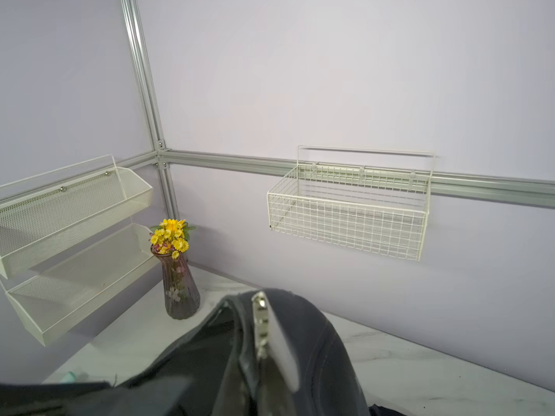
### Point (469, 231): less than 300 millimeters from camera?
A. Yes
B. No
B

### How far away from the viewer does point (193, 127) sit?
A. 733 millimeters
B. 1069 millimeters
A

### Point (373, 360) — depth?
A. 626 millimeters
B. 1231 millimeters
A

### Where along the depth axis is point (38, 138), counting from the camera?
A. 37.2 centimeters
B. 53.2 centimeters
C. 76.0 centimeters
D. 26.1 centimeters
B

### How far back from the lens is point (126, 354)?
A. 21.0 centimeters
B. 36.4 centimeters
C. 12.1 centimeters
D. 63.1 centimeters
D

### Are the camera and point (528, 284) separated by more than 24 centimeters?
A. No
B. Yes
B

